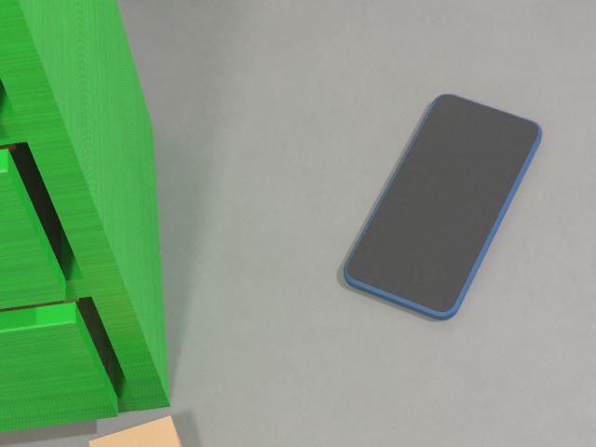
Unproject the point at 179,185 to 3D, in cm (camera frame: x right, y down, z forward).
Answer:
(-7.4, -2.4, 93.4)

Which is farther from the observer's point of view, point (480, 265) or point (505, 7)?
point (505, 7)

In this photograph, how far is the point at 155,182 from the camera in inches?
36.84

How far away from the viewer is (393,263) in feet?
2.89

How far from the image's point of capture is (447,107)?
0.94 m

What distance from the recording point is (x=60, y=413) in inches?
32.28

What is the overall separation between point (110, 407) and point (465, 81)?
0.32 m

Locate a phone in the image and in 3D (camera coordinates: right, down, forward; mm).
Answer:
(443, 206), at (88, -10, 899)

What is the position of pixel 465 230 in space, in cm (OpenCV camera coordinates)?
(10.0, 0.4, 88.9)

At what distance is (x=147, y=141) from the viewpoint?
3.020 ft

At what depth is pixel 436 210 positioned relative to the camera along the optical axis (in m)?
0.90

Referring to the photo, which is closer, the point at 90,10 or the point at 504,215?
the point at 90,10

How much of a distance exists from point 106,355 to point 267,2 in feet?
0.97

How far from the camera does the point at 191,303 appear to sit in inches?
34.98

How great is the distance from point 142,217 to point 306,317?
11.5cm

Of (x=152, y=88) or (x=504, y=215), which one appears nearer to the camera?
(x=504, y=215)

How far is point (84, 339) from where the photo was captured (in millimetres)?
755

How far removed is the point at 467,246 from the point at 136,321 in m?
0.22
